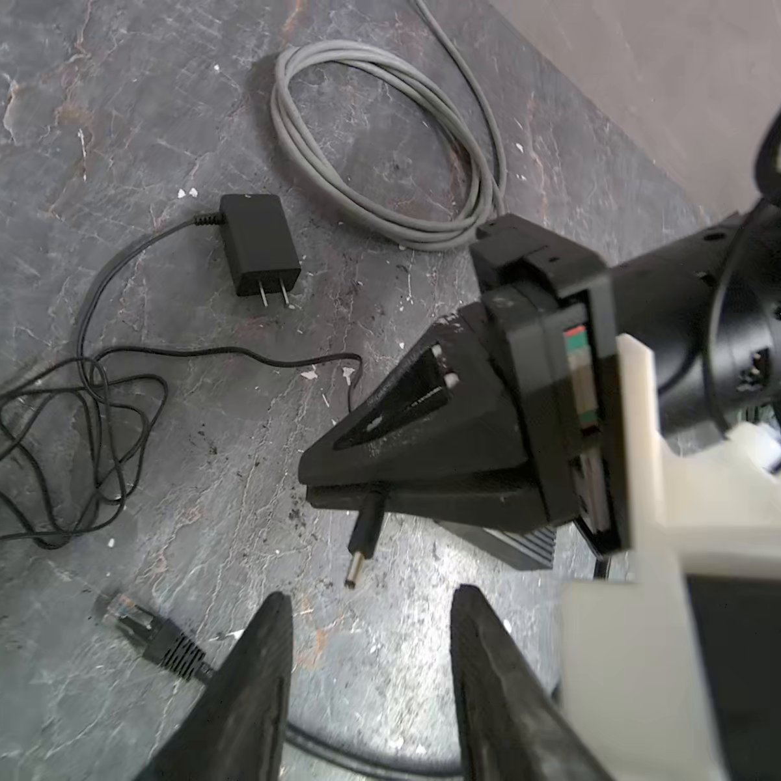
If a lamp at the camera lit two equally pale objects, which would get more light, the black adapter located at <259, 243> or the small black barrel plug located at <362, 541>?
the small black barrel plug
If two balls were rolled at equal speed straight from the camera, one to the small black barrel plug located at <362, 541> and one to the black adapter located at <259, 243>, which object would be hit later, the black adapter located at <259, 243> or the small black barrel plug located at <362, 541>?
the black adapter
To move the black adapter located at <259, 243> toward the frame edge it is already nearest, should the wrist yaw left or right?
right
